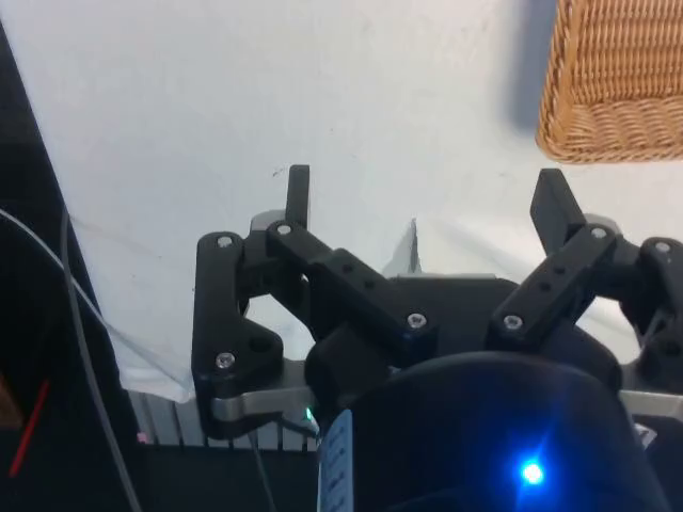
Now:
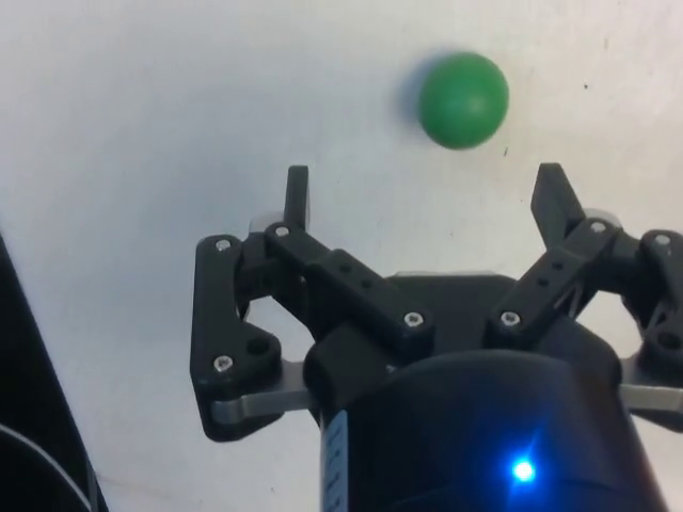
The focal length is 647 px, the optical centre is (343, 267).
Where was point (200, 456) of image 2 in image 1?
[156, 213]
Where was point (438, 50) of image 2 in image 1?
out of view
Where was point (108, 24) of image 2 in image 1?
out of view
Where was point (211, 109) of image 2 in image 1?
out of view
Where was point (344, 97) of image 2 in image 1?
out of view
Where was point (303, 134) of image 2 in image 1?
out of view
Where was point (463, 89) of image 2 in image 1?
out of view
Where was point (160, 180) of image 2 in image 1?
out of view
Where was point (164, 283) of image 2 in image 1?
[117, 43]
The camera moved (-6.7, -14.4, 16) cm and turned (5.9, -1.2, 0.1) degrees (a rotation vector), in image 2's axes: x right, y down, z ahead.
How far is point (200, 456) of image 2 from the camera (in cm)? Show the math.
Same point in image 1: (156, 213)
Lens distortion: small
With the camera's turn undone = (156, 213) rotated by (-5.9, 1.2, -0.1) degrees = (171, 280)
Disparity in y = 280 − 456 = -176 px
Pixels from centre = 280 − 267 = 13 px
Depth = (focal length × move down − pixels from centre × move ahead) / disparity = (647 × (-14.4) − 13 × 16) / (-176) = (-9316.8 − 208) / (-176) = -9524.8 / (-176) = 54.1 cm
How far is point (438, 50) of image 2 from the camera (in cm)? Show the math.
Same point in image 1: out of view, so can't triangulate
Depth ≈ 31.9 cm
